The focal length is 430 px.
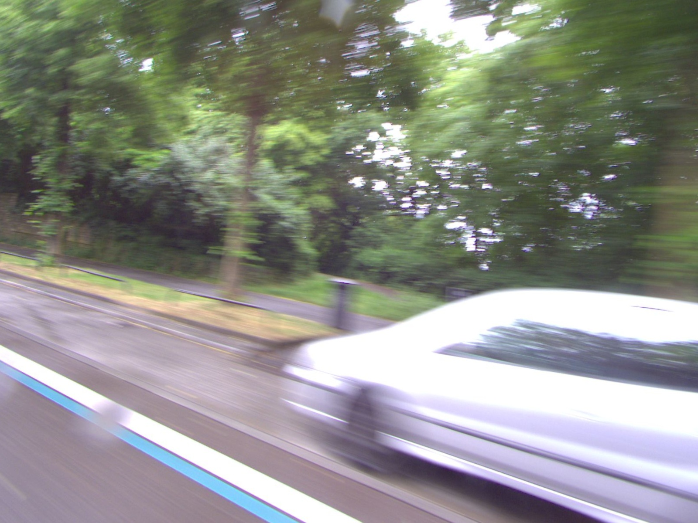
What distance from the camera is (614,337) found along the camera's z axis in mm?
2786

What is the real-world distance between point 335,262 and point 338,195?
4259 millimetres

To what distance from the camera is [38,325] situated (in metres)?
7.21

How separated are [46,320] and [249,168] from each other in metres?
4.64

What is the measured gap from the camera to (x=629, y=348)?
3.35 metres

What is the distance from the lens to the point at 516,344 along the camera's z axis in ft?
13.6

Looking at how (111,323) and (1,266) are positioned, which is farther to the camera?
(1,266)

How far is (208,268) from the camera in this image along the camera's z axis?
57.3ft

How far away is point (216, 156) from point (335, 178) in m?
6.15

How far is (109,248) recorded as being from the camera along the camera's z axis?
21667 millimetres

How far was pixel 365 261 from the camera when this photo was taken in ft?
72.6

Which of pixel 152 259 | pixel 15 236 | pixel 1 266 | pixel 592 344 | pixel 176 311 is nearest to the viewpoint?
pixel 592 344

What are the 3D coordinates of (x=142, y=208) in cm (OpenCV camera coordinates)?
(-1038, -256, 2211)

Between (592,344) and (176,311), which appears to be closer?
(592,344)

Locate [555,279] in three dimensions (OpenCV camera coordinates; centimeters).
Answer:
(667, 55, 1367)

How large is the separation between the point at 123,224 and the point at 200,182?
22.8ft

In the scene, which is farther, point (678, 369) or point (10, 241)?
point (10, 241)

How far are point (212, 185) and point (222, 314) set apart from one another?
11298 millimetres

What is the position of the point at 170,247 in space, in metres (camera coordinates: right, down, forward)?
(-8.05, -0.59, 19.79)

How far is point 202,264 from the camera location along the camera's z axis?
1766cm

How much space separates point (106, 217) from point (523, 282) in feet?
70.8

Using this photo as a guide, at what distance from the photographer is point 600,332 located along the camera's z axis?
2656 millimetres

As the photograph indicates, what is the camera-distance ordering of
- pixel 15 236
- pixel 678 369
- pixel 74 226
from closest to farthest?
1. pixel 678 369
2. pixel 74 226
3. pixel 15 236
